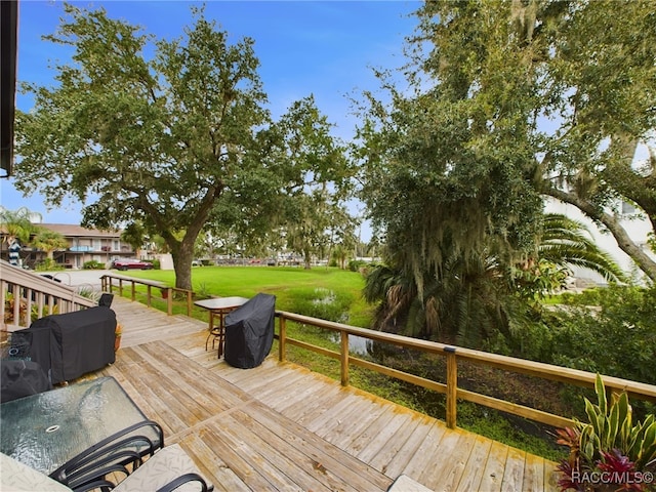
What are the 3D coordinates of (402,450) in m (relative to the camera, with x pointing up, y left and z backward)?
(-1.70, -0.62, -2.27)

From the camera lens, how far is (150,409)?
2814 millimetres

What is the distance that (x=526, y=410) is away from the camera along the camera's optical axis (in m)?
2.26

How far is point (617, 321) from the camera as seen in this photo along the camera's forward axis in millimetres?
3934

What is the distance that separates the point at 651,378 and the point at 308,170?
26.2 feet

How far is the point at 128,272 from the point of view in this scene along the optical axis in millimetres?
23453

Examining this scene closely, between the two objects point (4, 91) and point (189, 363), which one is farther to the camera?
point (189, 363)

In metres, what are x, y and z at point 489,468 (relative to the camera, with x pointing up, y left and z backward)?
(-1.69, -1.22, -2.06)

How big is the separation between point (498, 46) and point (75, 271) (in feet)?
104

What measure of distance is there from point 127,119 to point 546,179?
8.56 metres

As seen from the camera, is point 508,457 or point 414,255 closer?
point 508,457

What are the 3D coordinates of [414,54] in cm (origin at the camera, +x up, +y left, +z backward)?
(411, -186, -587)

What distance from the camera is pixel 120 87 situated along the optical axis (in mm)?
7305

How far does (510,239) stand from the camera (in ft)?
14.1

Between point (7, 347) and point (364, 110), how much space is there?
588cm

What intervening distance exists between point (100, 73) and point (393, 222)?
8595 millimetres

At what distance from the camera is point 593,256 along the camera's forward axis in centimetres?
523

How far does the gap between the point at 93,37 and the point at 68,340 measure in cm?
801

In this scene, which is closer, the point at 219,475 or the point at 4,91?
the point at 219,475

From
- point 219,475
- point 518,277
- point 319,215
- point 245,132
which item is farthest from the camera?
point 319,215

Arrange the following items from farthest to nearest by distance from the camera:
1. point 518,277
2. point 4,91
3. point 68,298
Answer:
point 518,277 > point 68,298 > point 4,91

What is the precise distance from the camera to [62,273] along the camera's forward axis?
1875 cm

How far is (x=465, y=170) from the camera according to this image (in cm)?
377
